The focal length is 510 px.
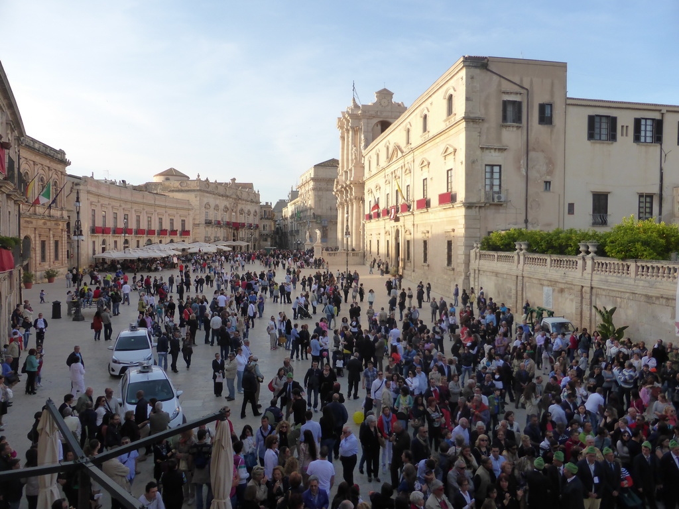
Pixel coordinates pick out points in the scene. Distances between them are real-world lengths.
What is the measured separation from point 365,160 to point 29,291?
34.8 m

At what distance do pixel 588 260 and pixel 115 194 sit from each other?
4525 cm

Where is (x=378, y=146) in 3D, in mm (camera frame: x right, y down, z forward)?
(3748, -10474, 49156)

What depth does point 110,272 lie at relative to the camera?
40.5 meters

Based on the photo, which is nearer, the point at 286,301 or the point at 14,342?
the point at 14,342

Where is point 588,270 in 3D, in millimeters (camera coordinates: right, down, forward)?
(8480, 531, 17328)

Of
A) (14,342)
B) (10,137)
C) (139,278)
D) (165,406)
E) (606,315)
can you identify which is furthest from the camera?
(139,278)

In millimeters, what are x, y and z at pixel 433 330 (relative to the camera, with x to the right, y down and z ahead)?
(2821, 2283, 15297)

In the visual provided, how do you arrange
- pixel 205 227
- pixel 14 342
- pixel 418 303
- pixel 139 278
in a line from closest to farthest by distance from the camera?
pixel 14 342, pixel 418 303, pixel 139 278, pixel 205 227

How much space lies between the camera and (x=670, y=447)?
23.5 feet

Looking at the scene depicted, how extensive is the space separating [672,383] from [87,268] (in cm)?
4113

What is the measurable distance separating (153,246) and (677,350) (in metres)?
41.6

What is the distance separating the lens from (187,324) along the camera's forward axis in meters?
17.1

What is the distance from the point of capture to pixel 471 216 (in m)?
27.5

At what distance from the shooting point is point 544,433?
322 inches

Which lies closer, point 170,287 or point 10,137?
point 10,137

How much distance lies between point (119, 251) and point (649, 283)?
1433 inches

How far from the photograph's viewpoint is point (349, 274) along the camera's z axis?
3131 centimetres

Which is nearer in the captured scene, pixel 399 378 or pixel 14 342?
pixel 399 378

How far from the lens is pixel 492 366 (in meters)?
11.4

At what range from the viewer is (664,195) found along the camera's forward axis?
28656mm

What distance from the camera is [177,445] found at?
7.36 m

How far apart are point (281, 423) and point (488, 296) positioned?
19.4 m
